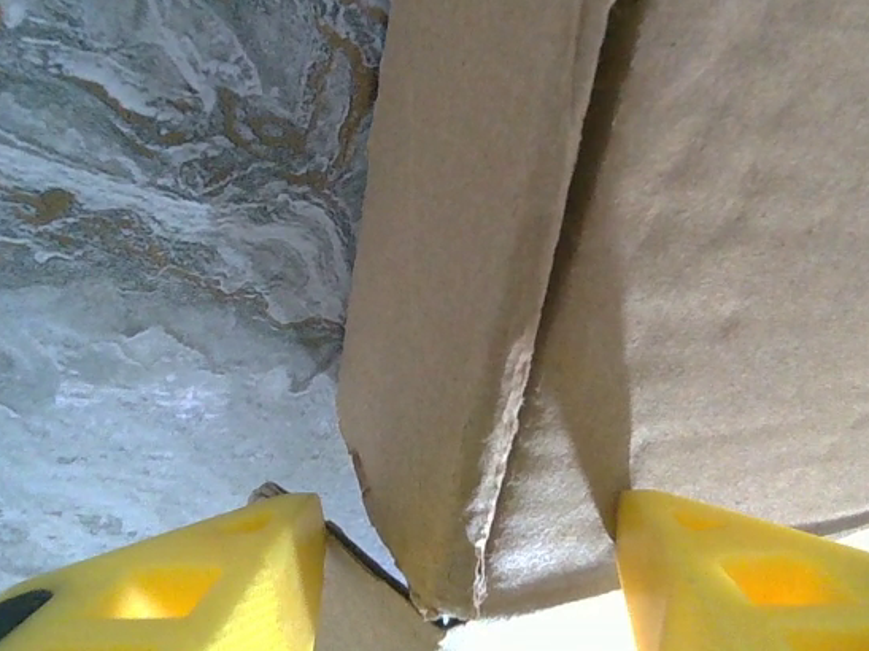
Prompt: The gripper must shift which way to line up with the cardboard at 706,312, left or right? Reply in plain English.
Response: For alignment with the cardboard at 706,312, the direction of travel is right.

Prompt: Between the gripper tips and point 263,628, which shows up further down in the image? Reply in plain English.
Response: Point 263,628 is further down in the image.

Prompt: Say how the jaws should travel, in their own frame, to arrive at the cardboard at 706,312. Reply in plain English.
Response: In the end effector's own frame, reaching the cardboard at 706,312 takes a move of 1.3 inches right, 1.2 inches up and 0.3 inches forward.

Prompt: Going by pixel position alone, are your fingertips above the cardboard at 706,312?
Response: No.

